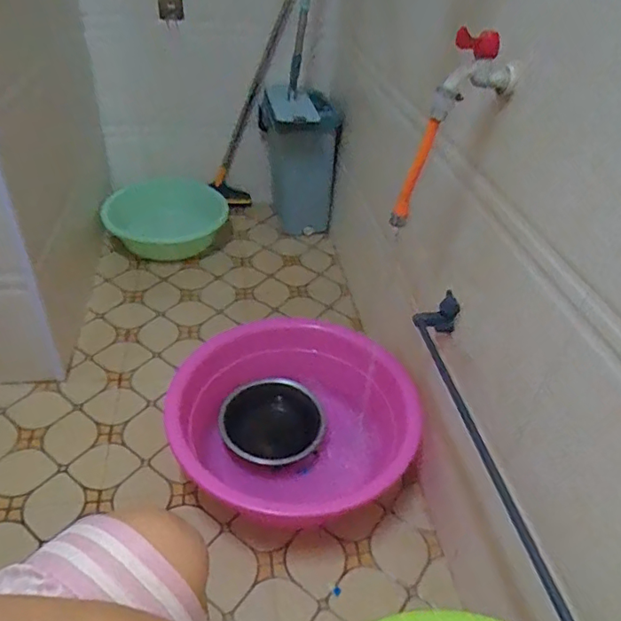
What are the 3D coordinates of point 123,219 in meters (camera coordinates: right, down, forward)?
(-0.507, -0.247, 1.408)

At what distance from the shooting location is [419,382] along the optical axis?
991mm

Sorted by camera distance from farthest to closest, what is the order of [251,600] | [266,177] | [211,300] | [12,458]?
[266,177]
[211,300]
[12,458]
[251,600]

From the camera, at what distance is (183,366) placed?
3.287 feet

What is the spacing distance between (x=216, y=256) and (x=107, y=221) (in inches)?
12.10

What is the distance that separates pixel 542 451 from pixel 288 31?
3.787 feet

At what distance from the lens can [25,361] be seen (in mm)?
1077

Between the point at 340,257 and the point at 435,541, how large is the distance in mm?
763

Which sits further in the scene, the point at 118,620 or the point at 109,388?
the point at 109,388

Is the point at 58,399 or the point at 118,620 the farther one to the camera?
the point at 58,399

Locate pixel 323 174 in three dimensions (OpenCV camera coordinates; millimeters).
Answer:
(36, -385, 1467)

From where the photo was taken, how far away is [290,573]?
33.62 inches

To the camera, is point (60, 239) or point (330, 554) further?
point (60, 239)

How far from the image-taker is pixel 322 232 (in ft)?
5.120

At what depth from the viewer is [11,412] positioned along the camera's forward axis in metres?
1.045

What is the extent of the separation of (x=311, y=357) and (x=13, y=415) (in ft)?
2.008

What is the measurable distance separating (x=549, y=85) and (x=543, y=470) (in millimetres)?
437

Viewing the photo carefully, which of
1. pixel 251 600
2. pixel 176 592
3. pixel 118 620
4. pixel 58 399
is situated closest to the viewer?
pixel 118 620

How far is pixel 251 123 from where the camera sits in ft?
4.839

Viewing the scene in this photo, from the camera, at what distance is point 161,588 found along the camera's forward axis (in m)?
0.381

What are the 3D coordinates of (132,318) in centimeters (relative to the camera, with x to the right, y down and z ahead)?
(-44.0, 2.1, 128.2)

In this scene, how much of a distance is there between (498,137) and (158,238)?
3.313 feet

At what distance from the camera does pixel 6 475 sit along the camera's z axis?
0.942 meters
